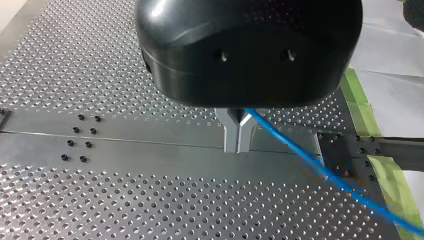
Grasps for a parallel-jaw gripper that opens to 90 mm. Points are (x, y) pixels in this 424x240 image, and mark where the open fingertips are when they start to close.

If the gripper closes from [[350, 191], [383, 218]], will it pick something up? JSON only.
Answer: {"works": false, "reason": "blocked"}

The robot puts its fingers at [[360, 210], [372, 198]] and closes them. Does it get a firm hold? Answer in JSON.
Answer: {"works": true}

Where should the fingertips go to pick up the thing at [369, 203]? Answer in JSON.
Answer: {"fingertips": [[363, 215], [370, 196]]}

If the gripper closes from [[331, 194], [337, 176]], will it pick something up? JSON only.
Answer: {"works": true}

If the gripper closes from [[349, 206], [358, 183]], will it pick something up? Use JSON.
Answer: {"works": false, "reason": "slips"}

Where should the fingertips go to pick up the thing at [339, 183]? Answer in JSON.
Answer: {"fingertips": [[324, 194], [341, 174]]}

